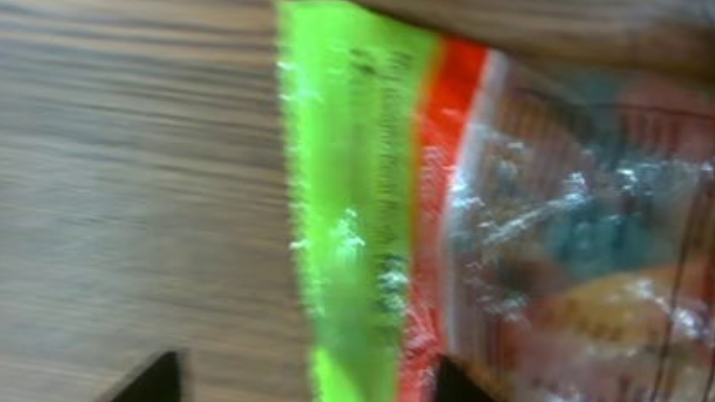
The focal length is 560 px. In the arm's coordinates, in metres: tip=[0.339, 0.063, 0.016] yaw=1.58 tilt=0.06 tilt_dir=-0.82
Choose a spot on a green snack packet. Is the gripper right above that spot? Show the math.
Green snack packet: pixel (354, 62)
Going straight down, the gripper lands at: (311, 277)
Error right in the picture ≈ 0.007 m
Error up in the picture ≈ 0.050 m
Picture right, in the arm's axes = (cos(yaw), sin(yaw)) = (cos(1.58), sin(1.58)) = (-0.009, 1.000)
Picture up, in the arm's axes = (-sin(yaw), cos(yaw)) = (-1.000, -0.009)
Move = error right × picture right + error up × picture up = 0.007 × (-0.009, 1.000) + 0.050 × (-1.000, -0.009) = (-0.050, 0.007) m
New position = tip + move = (0.339, 0.063) + (-0.050, 0.007) = (0.289, 0.070) m
Length of the move = √((-0.050)² + 0.007²) = 0.050 m
Lined up (within 0.02 m)? 0.050 ≥ 0.02, so no
